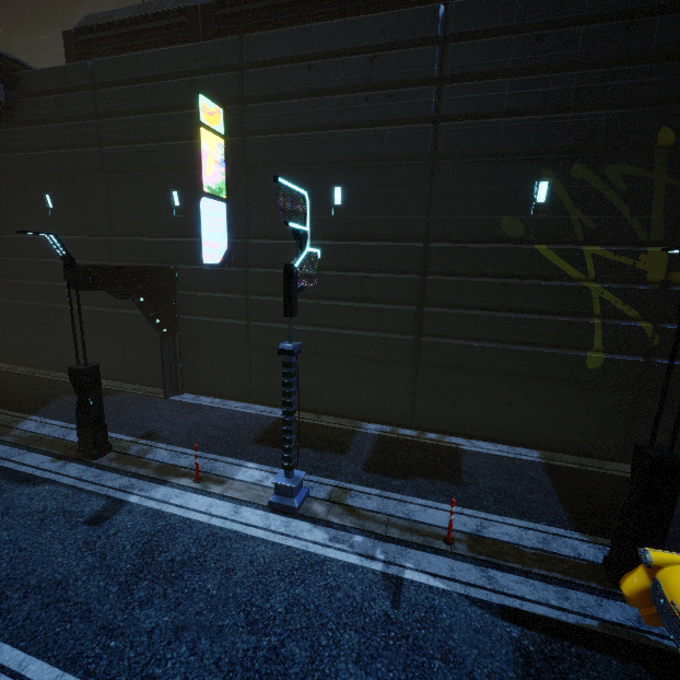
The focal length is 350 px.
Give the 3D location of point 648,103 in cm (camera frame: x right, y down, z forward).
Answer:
(730, -560, 827)

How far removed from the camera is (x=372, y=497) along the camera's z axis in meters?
8.03

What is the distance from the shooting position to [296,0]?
34.6ft

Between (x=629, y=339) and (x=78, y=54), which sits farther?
(x=78, y=54)

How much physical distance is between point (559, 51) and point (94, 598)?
1466 cm

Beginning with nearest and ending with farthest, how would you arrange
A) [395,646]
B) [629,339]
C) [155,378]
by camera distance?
1. [395,646]
2. [629,339]
3. [155,378]

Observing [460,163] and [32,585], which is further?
[460,163]

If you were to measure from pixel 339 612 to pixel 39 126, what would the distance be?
1882 centimetres

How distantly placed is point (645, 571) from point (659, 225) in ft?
27.0

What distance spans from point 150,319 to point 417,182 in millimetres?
9862

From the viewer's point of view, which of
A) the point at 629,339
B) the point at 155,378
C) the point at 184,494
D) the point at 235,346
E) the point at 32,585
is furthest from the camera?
the point at 155,378

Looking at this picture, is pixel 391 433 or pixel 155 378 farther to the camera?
pixel 155 378

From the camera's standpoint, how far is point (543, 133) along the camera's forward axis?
8915 millimetres

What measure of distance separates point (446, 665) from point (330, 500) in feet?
12.2

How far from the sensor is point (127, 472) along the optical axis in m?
8.68

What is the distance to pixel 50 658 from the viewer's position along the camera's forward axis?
15.1 feet

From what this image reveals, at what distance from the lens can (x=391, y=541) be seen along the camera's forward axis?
6806mm

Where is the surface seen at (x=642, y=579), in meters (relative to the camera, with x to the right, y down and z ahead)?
(4.04, 3.21, 4.66)

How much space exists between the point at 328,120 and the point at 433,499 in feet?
35.2

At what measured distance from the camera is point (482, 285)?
10009mm

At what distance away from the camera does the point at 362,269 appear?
11.0 m

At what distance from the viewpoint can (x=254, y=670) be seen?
454 centimetres

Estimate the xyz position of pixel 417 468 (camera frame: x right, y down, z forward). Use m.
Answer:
(2.05, 3.41, 9.28)
